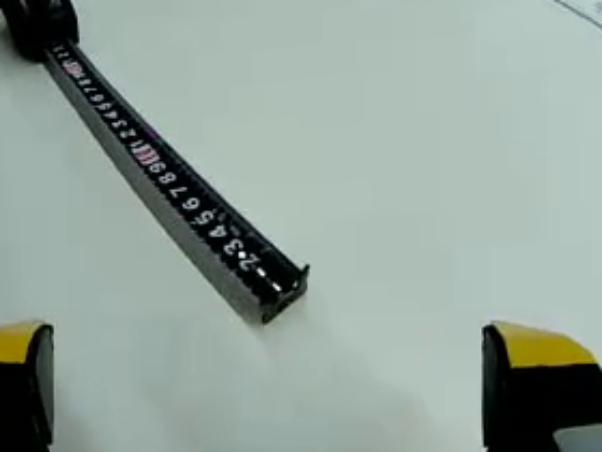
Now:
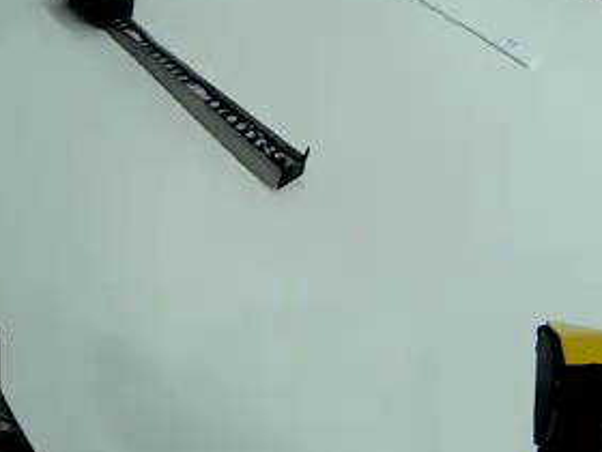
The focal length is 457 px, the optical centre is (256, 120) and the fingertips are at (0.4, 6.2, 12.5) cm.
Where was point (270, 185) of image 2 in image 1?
[251, 318]
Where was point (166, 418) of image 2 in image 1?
out of view
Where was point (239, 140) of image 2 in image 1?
[201, 246]
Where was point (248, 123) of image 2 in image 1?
[216, 211]
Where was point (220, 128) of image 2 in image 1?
[174, 222]
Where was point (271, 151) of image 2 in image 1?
[252, 264]
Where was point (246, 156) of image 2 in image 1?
[213, 270]
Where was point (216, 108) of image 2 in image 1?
[168, 186]
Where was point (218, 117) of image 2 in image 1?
[170, 203]
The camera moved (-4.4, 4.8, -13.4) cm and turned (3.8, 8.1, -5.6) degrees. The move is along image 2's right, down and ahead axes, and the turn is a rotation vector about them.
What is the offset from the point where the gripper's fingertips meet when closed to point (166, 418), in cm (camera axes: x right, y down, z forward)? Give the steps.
In image 1: out of view, so can't triangulate
Depth by eye ~ 18.3 cm
Right of the camera ~ -4.3 cm
Down from the camera ~ 14.3 cm
Offset = (right, down, depth) - fingertips = (-4.3, 14.3, 18.3) - (0.4, 6.2, 12.5) = (-4.7, 8.1, 5.8) cm
Would closing now pinch that exact spot? no
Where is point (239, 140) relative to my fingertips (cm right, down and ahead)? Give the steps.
In image 1: (201, 246)
Lens distortion: small
Corrected for the turn = (201, 246) rotated by (-3.8, -8.1, 5.6) degrees = (118, 274)
Shift in y = 274 - 140 = 134 px
Pixels from centre = 274 - 120 = 154 px
Depth = (focal length * move down - pixels from centre * move ahead) / shift = (457 * 4.8 - 154 * (-13.4)) / 134 = (2193.6 - (-2063.6)) / 134 = 4257.2 / 134 = 31.8 cm
Right of the camera = (x - centre x) * depth / focal length = (239 - 256) * 31.8 / 457 = -1.2 cm
Down from the camera = (y - centre y) * depth / focal length = (140 - 120) * 31.8 / 457 = 1.4 cm
Offset = (right, down, depth) - fingertips = (-1.2, 1.4, 31.8) - (0.4, 6.2, 12.5) = (-1.6, -4.8, 19.3) cm
Would closing now pinch that exact spot? no
